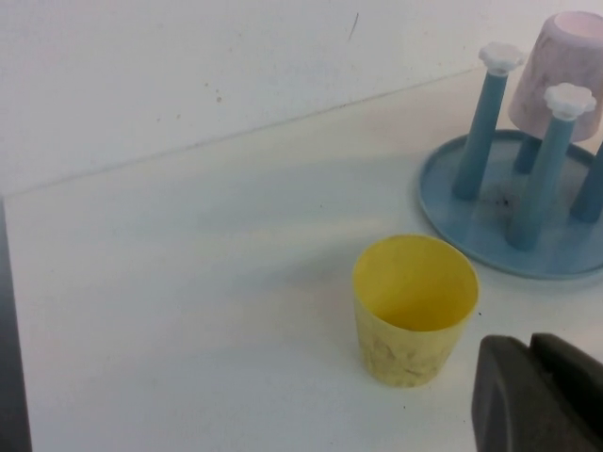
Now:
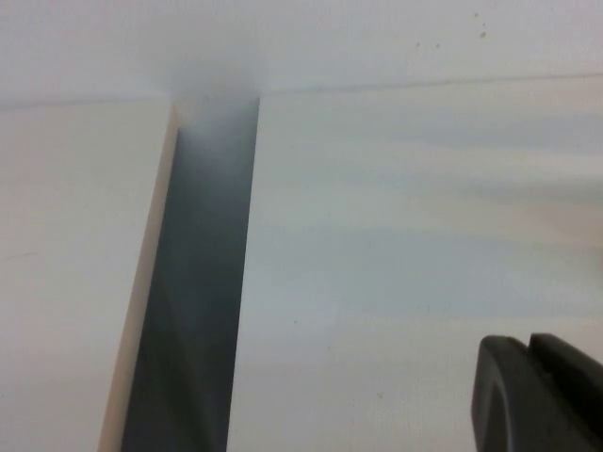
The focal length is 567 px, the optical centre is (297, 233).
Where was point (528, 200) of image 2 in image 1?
[288, 287]
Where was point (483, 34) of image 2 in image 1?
[221, 101]
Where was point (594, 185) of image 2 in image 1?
[339, 255]
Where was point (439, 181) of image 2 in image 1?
[210, 282]
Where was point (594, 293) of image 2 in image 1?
[351, 384]
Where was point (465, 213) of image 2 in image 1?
[238, 318]
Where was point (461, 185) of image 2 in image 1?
[230, 282]
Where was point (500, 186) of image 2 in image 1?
[264, 276]
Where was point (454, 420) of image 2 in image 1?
out of view
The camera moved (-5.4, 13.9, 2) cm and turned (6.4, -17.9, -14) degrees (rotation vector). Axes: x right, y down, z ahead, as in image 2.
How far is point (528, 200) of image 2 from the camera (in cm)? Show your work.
In image 1: (288, 287)
Lens distortion: small
Without the rotation = (288, 287) rotated by (-6.4, 17.9, 14) degrees = (448, 374)
Disparity in y = 374 - 200 = 174 px
Pixels from centre = 374 - 233 = 141 px
Depth = (focal length * move down - pixels from centre * move ahead) / disparity = (567 * 13.9 - 141 * 2) / 174 = (7881.3 - 282) / 174 = 7599.3 / 174 = 43.7 cm
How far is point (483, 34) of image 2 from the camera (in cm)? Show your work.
In image 1: (221, 101)
Lens distortion: small
Without the rotation = (221, 101) rotated by (-6.4, 17.9, 14) degrees = (424, 172)
Disparity in y = 172 - 34 = 138 px
Pixels from centre = 172 - 233 = -61 px
Depth = (focal length * move down - pixels from centre * move ahead) / disparity = (567 * 13.9 - (-61) * 2) / 138 = (7881.3 - (-122)) / 138 = 8003.3 / 138 = 58.0 cm
